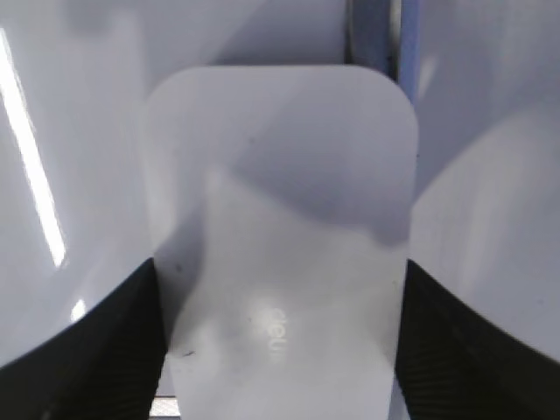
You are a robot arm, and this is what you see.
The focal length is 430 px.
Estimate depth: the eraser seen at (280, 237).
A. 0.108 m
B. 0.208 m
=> A.
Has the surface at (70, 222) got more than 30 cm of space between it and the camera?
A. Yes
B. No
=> B.
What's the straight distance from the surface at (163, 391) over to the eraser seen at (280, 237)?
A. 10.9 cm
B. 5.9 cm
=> A.
